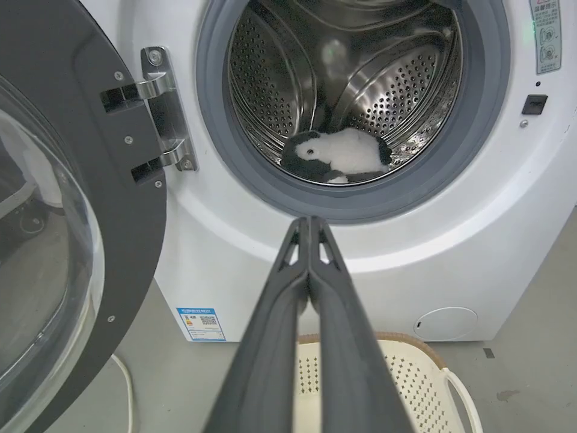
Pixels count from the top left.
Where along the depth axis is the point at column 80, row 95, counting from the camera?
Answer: 25.2 cm
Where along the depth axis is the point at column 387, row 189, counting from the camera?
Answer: 42.8 cm
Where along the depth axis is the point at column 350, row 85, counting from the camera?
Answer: 66.7 cm
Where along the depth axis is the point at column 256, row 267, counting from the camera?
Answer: 46.6 cm
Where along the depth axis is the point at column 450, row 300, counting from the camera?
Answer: 47.9 cm
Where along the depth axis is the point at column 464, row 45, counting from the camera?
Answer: 29.3 cm
